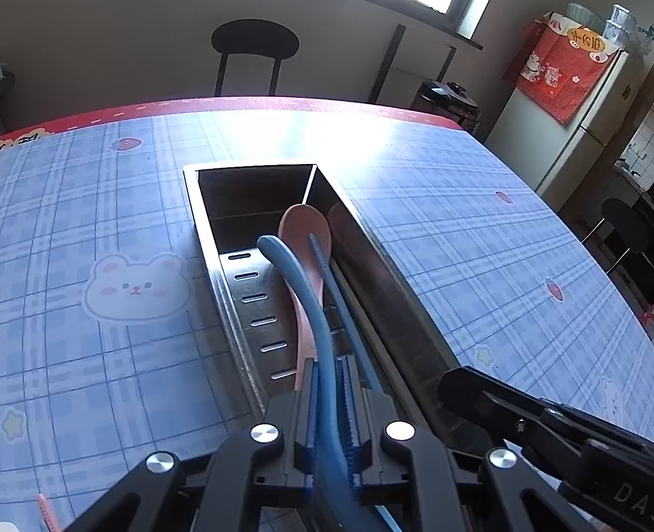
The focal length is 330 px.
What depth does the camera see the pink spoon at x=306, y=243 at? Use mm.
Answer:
The depth is 205 millimeters.
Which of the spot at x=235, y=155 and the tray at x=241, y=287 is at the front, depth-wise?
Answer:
Closer: the tray at x=241, y=287
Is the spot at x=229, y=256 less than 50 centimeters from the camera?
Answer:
yes
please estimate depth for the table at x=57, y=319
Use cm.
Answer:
I'd say 13.8 centimeters.
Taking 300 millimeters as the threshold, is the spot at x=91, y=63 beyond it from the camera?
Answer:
yes
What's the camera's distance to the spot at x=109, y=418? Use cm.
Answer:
Approximately 11.7 centimeters.
